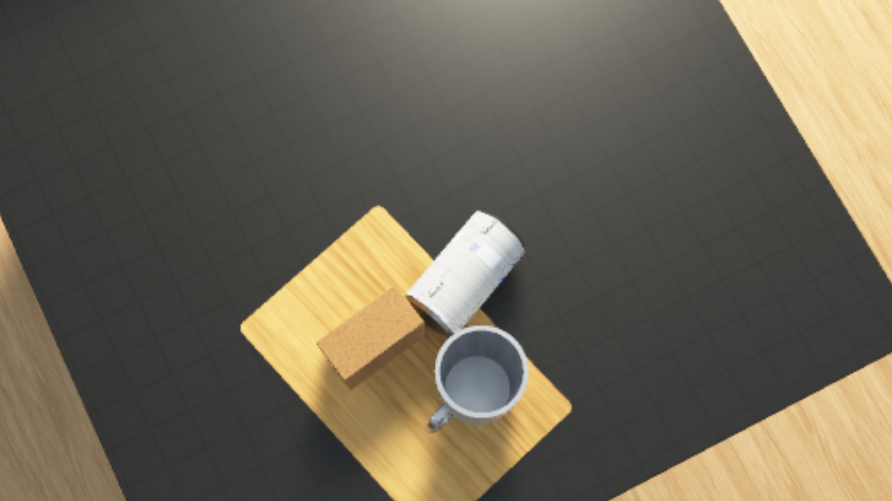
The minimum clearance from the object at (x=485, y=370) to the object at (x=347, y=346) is 3.6 centimeters.
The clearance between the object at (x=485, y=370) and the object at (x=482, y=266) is 1.4 centimeters.
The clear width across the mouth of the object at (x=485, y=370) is 7.7 centimeters.
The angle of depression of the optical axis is 74°.
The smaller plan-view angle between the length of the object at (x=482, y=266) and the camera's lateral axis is 51°.
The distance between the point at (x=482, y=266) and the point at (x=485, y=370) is 11.3 centimeters.
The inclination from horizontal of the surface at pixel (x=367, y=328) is 0°.
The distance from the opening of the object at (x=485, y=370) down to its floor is 11.1 centimeters.
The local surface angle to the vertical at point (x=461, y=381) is 90°.
